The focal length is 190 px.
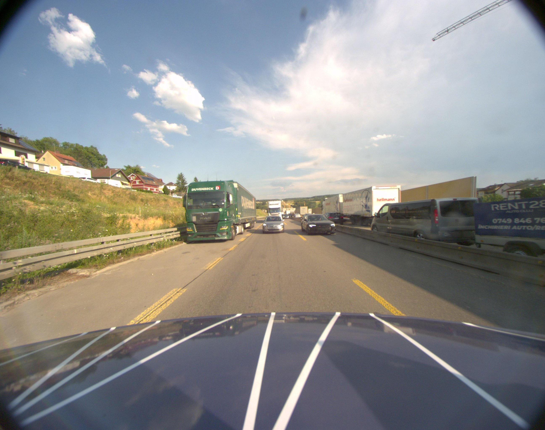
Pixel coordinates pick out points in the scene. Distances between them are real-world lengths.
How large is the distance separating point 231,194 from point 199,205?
2.06 m

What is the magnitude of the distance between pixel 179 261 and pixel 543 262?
10.1 m

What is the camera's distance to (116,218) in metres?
11.8

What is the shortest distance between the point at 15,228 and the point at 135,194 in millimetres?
41944

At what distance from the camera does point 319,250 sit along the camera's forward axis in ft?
27.3

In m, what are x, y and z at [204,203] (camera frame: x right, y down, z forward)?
(-4.58, -0.93, 12.78)

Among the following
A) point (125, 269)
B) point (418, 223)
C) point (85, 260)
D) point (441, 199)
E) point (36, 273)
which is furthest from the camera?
point (441, 199)

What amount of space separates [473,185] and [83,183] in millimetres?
53345

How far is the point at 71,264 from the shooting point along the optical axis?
5308 mm

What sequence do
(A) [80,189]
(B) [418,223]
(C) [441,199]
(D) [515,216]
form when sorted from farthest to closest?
(A) [80,189], (C) [441,199], (B) [418,223], (D) [515,216]

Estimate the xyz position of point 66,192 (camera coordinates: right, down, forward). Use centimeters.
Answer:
(-2772, -329, 2569)

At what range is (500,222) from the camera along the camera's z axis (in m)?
5.16

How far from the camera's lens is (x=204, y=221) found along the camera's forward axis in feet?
34.7

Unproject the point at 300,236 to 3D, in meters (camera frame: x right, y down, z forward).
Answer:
(1.97, 1.38, 13.90)

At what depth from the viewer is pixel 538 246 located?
175 inches

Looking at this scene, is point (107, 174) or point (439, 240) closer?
point (439, 240)

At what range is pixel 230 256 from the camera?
7933 millimetres

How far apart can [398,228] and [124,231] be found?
1546cm

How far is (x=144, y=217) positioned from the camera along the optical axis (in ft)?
56.6

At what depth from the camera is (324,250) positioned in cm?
839

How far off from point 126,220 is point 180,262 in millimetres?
8346

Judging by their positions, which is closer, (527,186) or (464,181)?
(464,181)

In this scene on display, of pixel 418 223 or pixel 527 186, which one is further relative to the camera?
pixel 527 186
